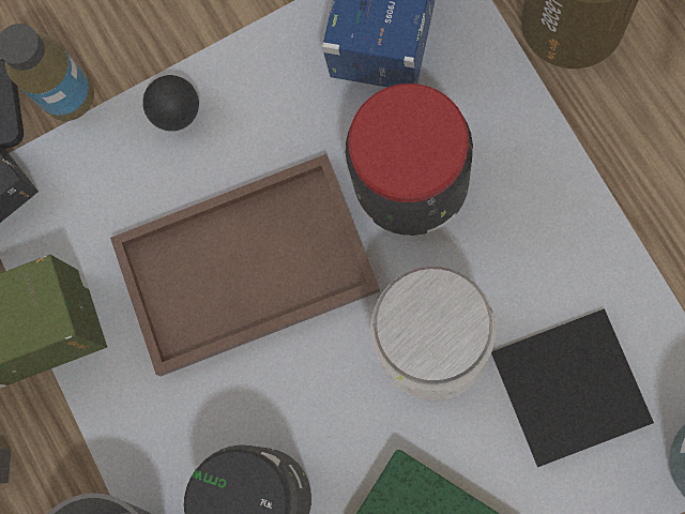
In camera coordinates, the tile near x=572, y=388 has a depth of 765 mm.
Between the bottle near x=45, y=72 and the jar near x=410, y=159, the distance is 274 mm.
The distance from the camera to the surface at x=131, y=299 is 797 mm.
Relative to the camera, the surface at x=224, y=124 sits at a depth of 833 mm.
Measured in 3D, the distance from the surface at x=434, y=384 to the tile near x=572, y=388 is 142 mm.
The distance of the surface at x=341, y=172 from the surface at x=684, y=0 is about 297 mm.
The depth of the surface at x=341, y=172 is 817 mm.
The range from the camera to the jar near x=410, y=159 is 706 mm.
